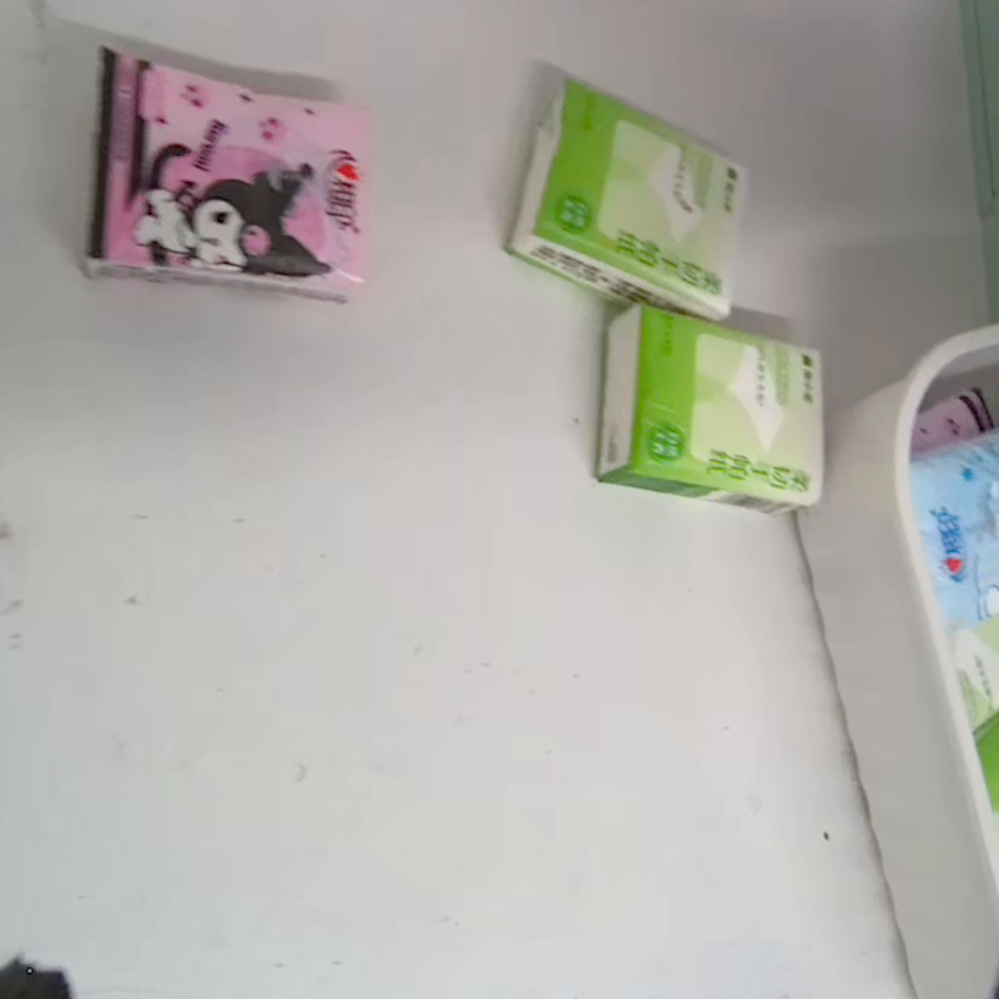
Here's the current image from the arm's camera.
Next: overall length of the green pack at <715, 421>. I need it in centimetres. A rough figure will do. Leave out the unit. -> 8
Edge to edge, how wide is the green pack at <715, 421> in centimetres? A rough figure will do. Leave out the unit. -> 5
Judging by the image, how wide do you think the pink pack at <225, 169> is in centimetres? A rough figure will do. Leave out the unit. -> 7
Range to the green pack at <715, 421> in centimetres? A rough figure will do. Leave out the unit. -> 31
